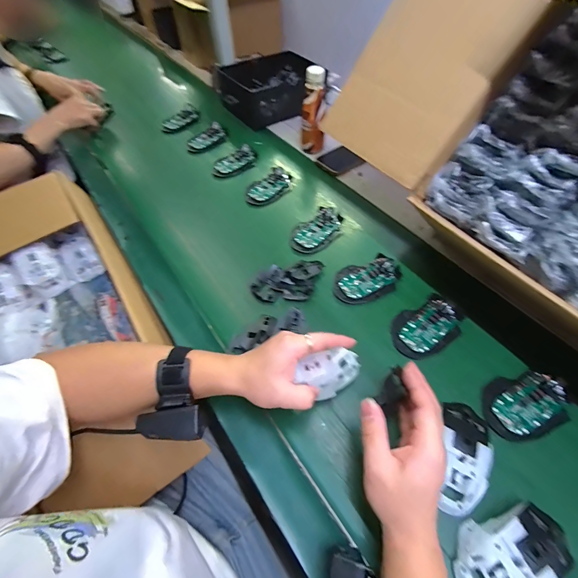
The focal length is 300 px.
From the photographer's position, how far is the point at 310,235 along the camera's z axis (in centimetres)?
54.6

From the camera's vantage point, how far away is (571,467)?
349mm

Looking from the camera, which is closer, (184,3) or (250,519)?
(250,519)

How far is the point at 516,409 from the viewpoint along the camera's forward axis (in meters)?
0.369

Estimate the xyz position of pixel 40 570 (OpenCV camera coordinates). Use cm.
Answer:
(-16.8, 19.0, 20.0)

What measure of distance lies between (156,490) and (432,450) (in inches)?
14.37

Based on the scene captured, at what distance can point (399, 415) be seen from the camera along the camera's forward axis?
1.127ft

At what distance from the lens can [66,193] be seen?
0.619m

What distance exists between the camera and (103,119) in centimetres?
80.9

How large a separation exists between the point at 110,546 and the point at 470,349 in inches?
18.71

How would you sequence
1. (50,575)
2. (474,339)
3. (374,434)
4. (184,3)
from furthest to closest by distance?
(184,3)
(474,339)
(374,434)
(50,575)

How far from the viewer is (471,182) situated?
0.395 metres

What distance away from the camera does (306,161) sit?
26.82 inches

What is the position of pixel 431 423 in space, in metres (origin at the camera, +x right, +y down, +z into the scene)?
(0.136, 0.128, 0.282)

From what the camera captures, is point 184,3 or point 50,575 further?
point 184,3

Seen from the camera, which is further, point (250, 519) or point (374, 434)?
point (250, 519)

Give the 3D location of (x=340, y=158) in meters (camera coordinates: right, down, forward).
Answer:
(0.119, -0.298, 0.678)

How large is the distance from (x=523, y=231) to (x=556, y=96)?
15.8 cm

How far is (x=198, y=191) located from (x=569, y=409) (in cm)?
81.1

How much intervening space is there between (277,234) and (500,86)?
52.2 centimetres

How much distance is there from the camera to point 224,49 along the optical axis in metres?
0.765

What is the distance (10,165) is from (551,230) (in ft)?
3.476

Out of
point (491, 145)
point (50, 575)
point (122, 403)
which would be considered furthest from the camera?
point (491, 145)
